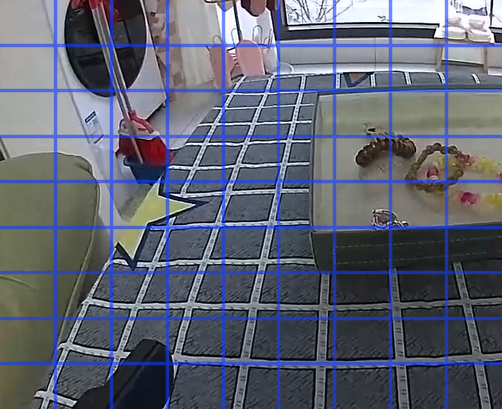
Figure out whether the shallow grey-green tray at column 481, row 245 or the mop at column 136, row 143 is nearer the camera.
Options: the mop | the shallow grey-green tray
the shallow grey-green tray

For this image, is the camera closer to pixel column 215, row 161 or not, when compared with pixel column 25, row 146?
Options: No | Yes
Yes

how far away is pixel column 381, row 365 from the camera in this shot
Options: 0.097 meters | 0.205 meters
0.205 meters

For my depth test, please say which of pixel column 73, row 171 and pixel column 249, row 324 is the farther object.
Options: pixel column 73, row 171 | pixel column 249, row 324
pixel column 73, row 171

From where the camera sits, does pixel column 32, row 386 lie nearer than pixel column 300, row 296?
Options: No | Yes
No

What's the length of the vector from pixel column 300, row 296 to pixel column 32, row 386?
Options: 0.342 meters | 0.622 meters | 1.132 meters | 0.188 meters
0.342 meters

